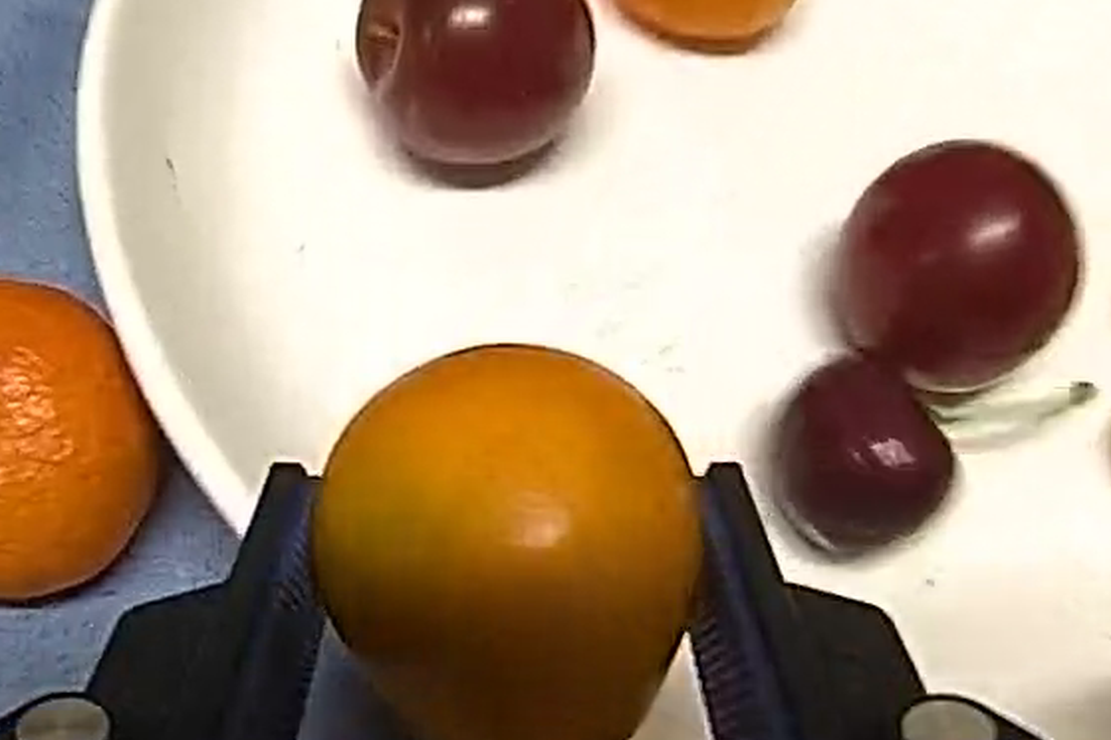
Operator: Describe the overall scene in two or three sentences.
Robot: A black two-jawed gripper is holding a smooth yellow-orange object over a white dish. Several round, dark red fruit-like items rest on the dish, one of them with a pale green stem, and part of another orange item shows at the top edge. To the left, an orange citrus-like fruit sits outside the dish on a blue surface.
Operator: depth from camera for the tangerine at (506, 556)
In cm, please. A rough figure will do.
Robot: 10 cm.
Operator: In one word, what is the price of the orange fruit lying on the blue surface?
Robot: Unknown; the photo can't show its price.
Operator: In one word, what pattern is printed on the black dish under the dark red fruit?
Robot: None; the dish is white, not black, and no printed pattern is visible on it.
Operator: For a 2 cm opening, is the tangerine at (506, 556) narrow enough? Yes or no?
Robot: No.
